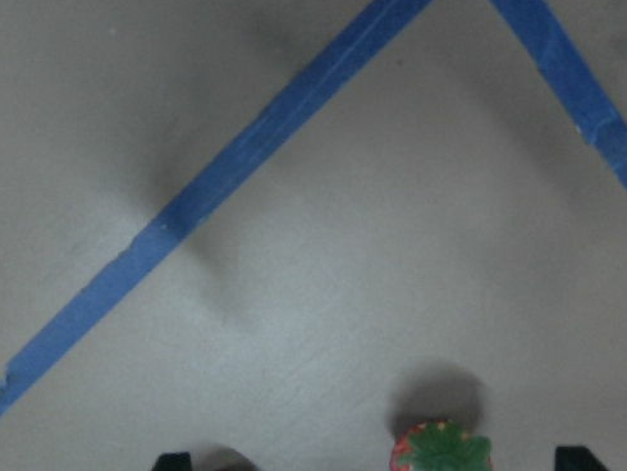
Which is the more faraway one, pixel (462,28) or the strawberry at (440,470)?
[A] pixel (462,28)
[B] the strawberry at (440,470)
B
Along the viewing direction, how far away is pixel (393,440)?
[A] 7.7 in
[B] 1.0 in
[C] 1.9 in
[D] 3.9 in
A
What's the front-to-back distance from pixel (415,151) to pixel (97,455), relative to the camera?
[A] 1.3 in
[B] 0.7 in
A
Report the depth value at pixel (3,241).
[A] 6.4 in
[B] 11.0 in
A
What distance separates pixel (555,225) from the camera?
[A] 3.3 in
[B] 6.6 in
B
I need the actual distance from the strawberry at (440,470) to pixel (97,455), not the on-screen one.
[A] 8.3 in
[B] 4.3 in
B
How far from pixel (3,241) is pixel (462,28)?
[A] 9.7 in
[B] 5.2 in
B
